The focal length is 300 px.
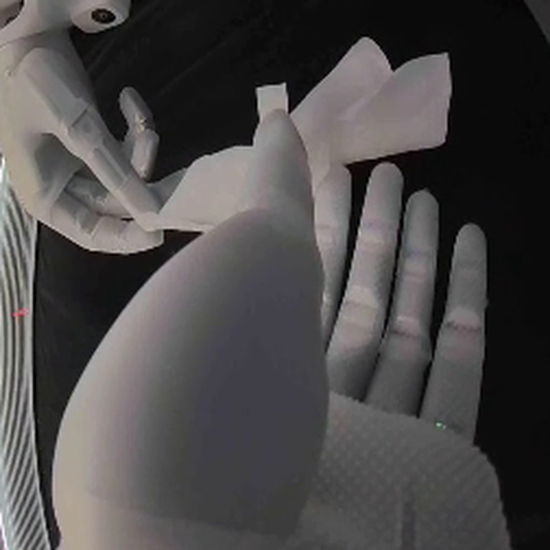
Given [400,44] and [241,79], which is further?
[241,79]

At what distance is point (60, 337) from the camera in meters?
1.019

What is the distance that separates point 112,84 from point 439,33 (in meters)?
1.058

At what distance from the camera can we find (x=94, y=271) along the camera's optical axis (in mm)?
899

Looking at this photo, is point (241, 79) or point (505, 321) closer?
point (505, 321)

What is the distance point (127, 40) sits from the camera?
0.883 meters

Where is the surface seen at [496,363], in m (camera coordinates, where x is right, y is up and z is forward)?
(0.364, -0.122, 0.412)

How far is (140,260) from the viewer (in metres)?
0.774

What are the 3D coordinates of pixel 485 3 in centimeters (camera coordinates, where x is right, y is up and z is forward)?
(42.3, 40.4, 39.9)

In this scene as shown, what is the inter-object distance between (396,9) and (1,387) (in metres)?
1.771

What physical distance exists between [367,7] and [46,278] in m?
1.438

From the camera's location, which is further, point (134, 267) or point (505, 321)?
point (134, 267)

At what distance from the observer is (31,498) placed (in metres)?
1.004

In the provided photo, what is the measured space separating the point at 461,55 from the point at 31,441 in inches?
74.77

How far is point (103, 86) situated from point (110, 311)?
707 mm

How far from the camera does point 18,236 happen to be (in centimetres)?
107.4

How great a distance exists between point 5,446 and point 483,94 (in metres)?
1.897

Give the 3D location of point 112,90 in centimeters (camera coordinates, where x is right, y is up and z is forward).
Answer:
(-59.8, 54.2, 90.9)

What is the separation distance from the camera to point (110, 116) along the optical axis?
0.898 metres

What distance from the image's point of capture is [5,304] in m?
1.010

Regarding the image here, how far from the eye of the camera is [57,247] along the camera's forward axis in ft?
3.456
